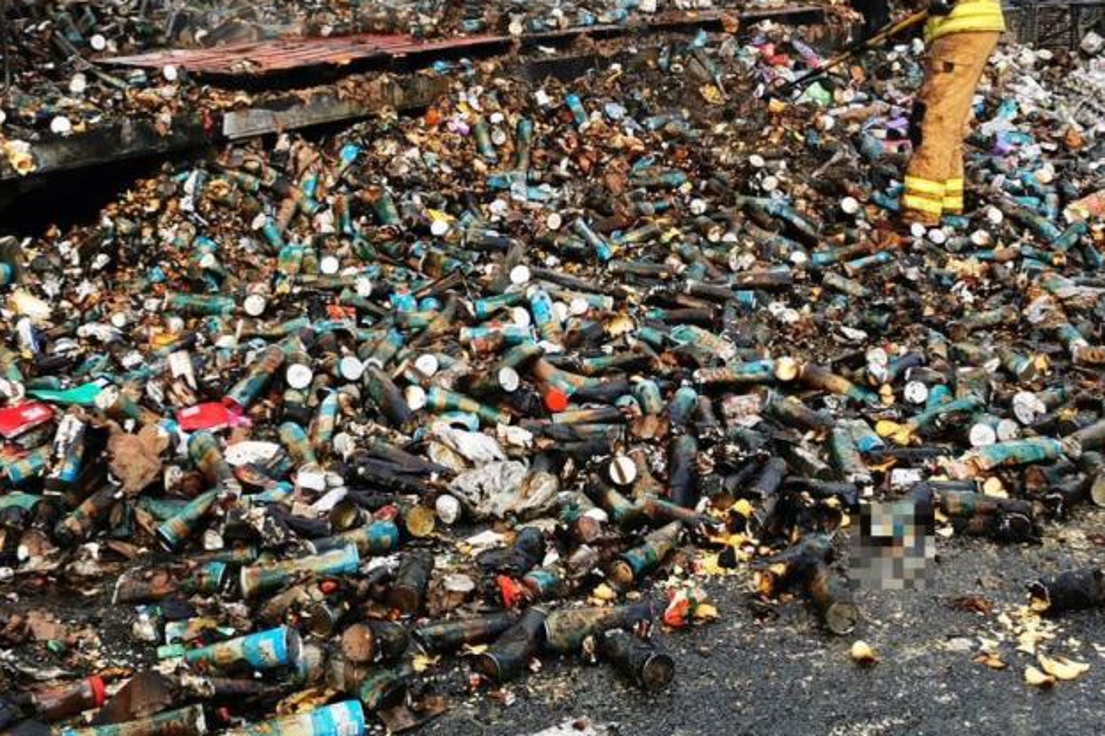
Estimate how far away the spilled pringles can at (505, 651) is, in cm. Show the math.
Edge pixels: (479, 674), (546, 614)
True span ≈ 23.4 cm
Span in the image = sqrt((546 - 479)^2 + (674 - 614)^2) = 90 px
Focal length ≈ 1380 px
Distance = focal length * true span / span in the image = 1380 * 23.4 / 90 = 358.8 cm
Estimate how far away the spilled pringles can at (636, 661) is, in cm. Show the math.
Edge pixels: (595, 634), (668, 687)
True span ≈ 23.3 cm
Span in the image = sqrt((668 - 595)^2 + (687 - 634)^2) = 90 px
Distance = focal length * true span / span in the image = 1380 * 23.3 / 90 = 357.3 cm
